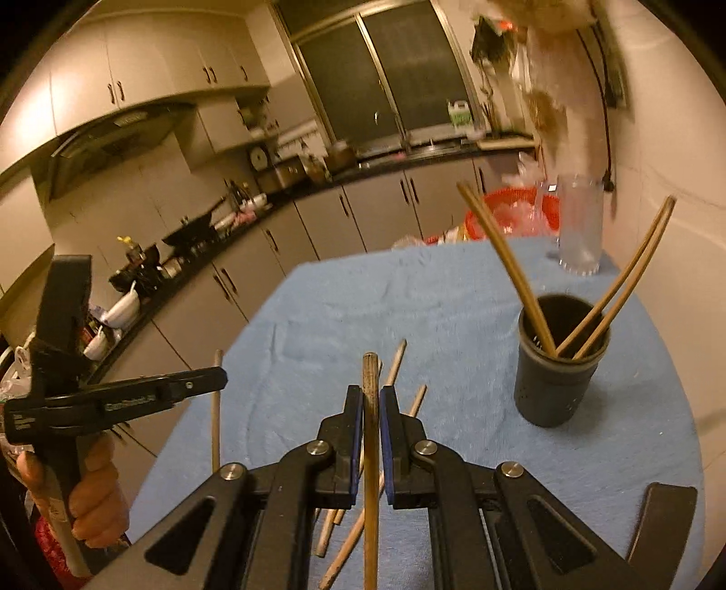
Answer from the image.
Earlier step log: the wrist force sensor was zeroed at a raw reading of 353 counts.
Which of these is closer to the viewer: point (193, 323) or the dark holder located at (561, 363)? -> That would be the dark holder located at (561, 363).
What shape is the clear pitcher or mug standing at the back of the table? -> It is roughly cylindrical.
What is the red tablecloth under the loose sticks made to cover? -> The covering under the sticks is blue, not red, and it covers a table.
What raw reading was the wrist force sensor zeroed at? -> It was zeroed at a raw reading of 353 counts.
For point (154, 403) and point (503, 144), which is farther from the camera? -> Farther: point (503, 144)
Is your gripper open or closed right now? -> Nearly closed, gripping a stick
